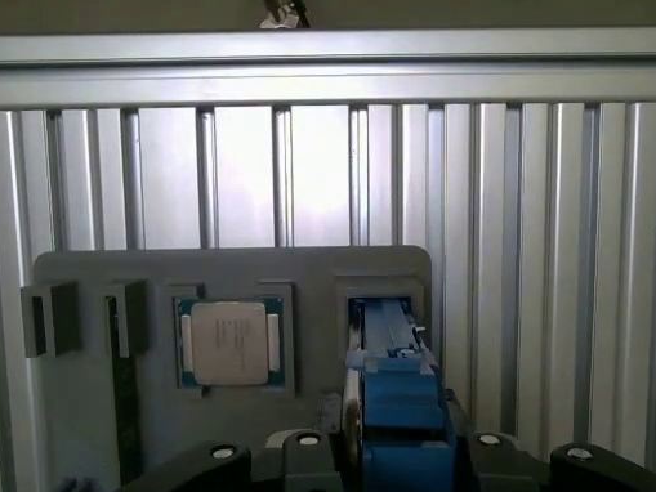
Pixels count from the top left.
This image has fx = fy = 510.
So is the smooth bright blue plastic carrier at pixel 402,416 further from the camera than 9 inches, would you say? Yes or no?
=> no
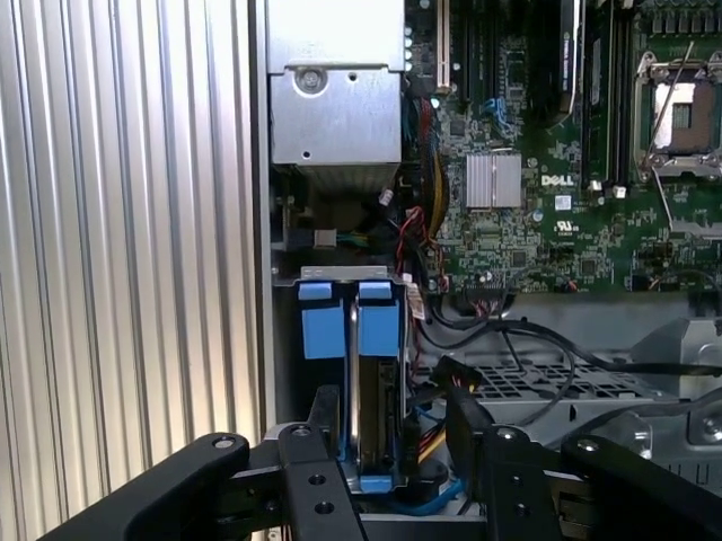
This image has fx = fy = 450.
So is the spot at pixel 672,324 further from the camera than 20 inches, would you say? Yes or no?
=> no
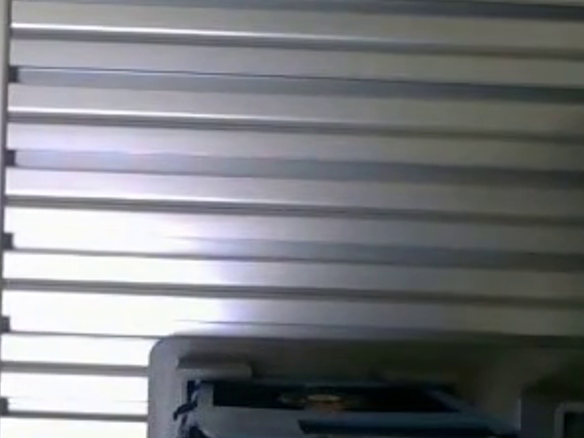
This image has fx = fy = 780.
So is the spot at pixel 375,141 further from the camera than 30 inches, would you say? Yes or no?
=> no
